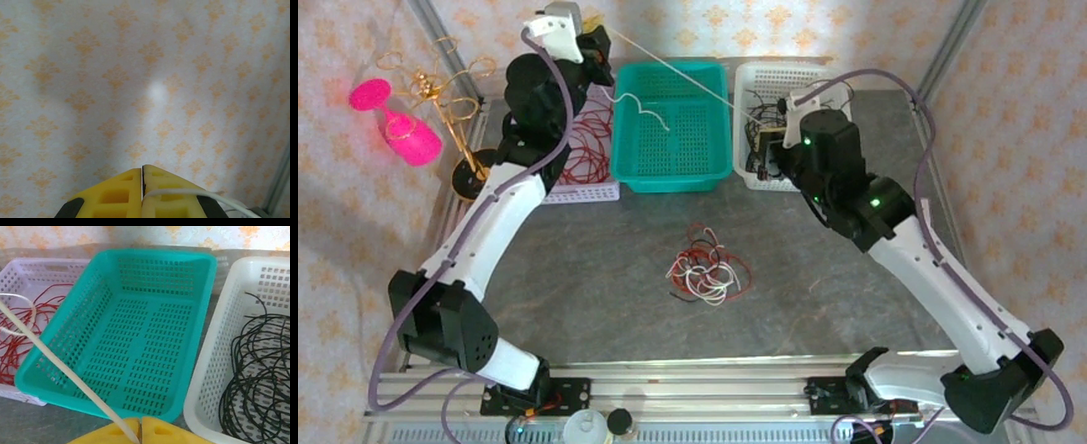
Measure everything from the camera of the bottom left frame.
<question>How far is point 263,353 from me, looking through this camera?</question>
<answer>~481 mm</answer>
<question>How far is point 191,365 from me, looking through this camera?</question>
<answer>~379 mm</answer>
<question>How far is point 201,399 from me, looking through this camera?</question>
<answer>~370 mm</answer>
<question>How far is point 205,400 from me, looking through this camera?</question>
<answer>~385 mm</answer>
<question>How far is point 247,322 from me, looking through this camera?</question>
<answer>~526 mm</answer>
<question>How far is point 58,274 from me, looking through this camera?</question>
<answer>~679 mm</answer>
